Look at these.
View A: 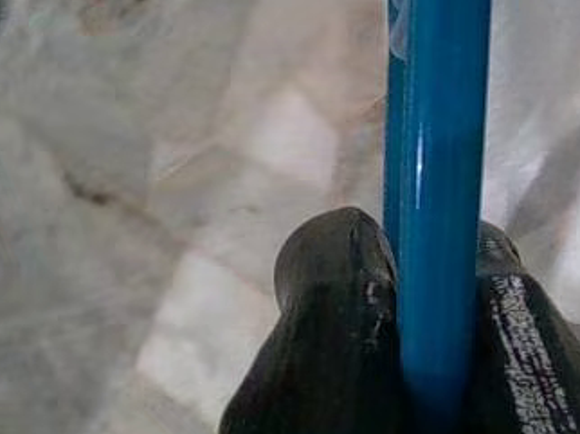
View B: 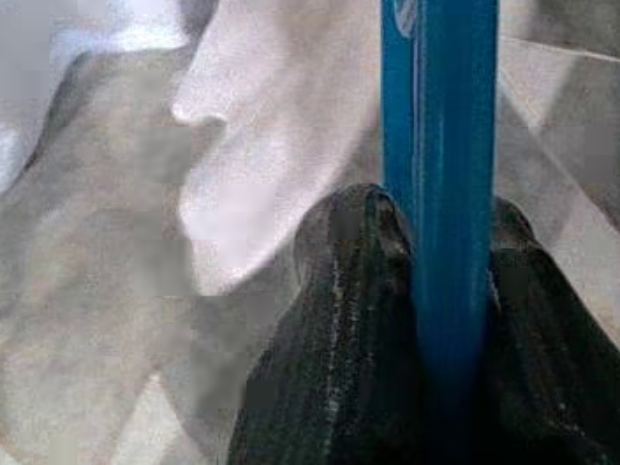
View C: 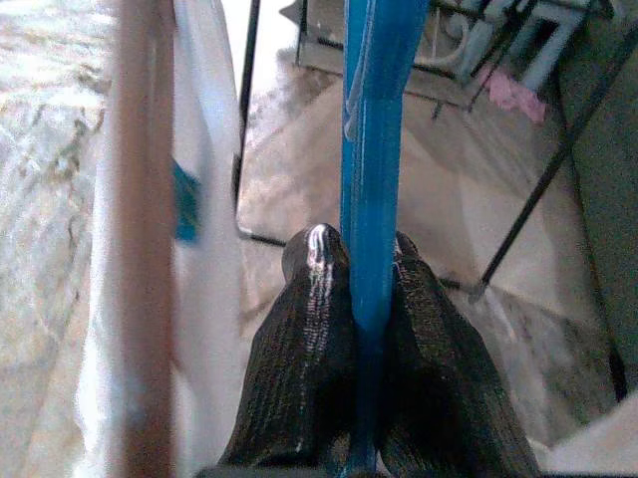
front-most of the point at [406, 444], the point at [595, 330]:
The point at [406, 444].
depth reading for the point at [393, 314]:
0.065 m.
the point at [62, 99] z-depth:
1.025 m.
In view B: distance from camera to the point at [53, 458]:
0.712 m.
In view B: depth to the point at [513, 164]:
0.717 m.
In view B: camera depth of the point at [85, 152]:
0.761 m.
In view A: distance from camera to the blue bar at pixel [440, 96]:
0.060 m.
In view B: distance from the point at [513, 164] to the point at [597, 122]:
0.103 m.
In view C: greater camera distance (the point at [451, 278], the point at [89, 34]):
The point at [89, 34].
